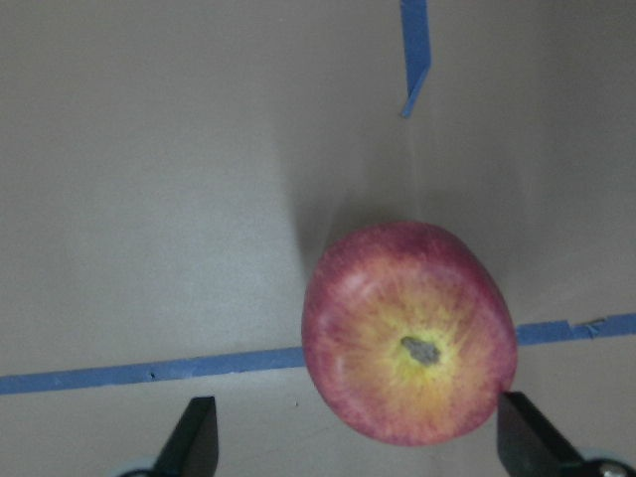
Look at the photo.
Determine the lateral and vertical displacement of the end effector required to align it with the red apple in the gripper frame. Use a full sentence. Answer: The offset is 16 mm to the right and 28 mm up.
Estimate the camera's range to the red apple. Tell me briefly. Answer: 140 mm.
